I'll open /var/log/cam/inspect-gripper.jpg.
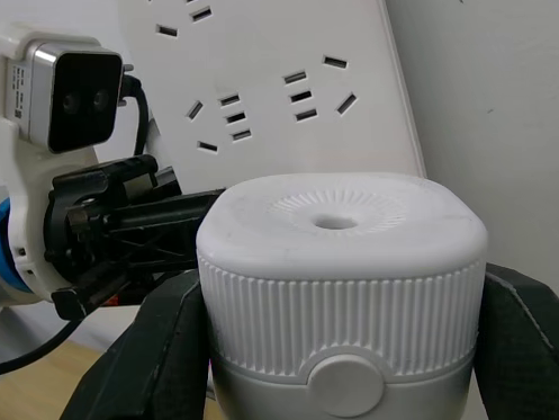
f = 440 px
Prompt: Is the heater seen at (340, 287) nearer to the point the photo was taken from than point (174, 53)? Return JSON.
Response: {"result": true}

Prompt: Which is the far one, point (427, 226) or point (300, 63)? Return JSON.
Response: {"result": "point (300, 63)"}

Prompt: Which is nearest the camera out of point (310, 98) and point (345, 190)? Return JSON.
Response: {"result": "point (345, 190)"}

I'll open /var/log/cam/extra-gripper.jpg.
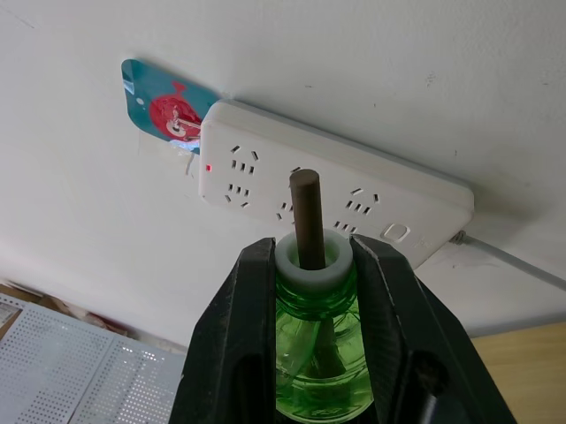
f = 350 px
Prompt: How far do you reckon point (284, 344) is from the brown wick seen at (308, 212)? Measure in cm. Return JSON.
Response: {"result_cm": 3.7}

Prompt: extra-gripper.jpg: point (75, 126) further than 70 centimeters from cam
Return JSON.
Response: {"result": false}

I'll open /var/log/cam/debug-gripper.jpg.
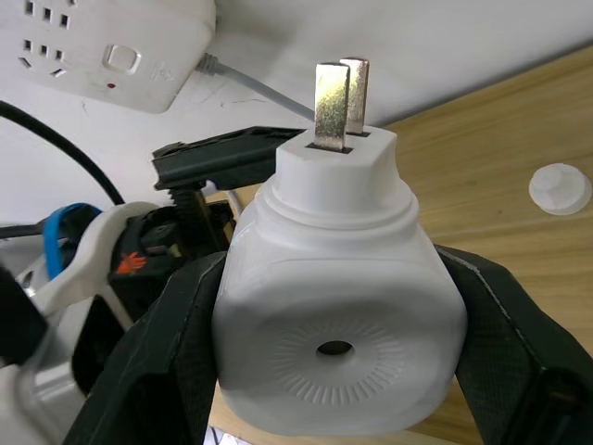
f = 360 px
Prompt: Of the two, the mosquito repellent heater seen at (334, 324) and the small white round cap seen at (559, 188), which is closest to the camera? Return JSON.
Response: {"result": "mosquito repellent heater"}

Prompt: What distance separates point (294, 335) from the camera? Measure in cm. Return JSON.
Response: {"result_cm": 7.5}

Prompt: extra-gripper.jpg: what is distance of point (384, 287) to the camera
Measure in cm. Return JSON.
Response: {"result_cm": 7.2}

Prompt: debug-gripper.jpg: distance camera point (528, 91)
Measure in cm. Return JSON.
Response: {"result_cm": 23.0}

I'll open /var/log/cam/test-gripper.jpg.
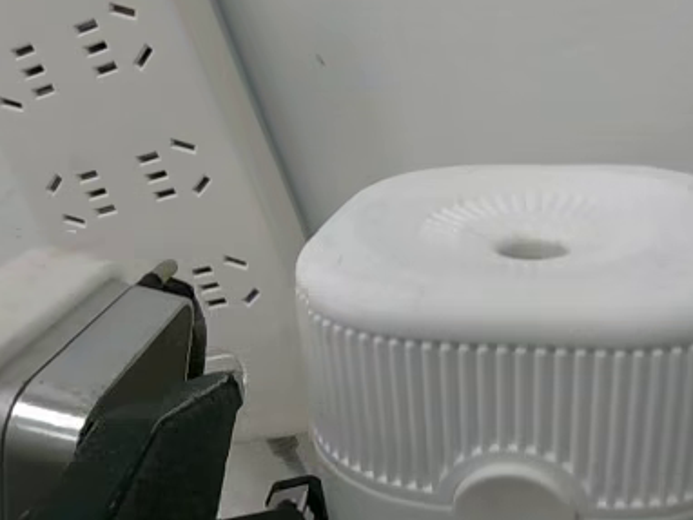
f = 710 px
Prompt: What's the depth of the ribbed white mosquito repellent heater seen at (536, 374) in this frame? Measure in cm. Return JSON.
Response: {"result_cm": 6.6}

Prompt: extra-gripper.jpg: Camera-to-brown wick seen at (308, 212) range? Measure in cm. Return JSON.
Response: {"result_cm": 8.2}

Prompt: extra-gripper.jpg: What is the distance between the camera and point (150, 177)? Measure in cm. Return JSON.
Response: {"result_cm": 32.7}

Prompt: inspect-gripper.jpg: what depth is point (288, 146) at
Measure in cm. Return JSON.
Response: {"result_cm": 16.8}

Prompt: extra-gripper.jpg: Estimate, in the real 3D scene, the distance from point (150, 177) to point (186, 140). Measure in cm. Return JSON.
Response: {"result_cm": 8.7}

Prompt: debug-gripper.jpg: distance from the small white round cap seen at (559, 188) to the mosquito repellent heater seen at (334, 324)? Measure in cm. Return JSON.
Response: {"result_cm": 19.4}

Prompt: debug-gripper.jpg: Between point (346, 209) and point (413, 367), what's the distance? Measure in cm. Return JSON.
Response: {"result_cm": 4.0}

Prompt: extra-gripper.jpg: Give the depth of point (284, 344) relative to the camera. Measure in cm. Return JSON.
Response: {"result_cm": 9.2}

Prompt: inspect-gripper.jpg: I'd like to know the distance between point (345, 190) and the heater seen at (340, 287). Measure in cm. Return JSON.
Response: {"result_cm": 4.2}

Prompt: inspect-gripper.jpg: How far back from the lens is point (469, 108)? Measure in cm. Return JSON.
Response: {"result_cm": 17.0}

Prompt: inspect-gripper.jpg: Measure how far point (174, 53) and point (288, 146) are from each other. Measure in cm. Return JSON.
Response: {"result_cm": 5.5}

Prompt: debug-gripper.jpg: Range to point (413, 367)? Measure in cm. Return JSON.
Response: {"result_cm": 8.0}

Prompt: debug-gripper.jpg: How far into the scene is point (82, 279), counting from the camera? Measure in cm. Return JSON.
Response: {"result_cm": 11.5}

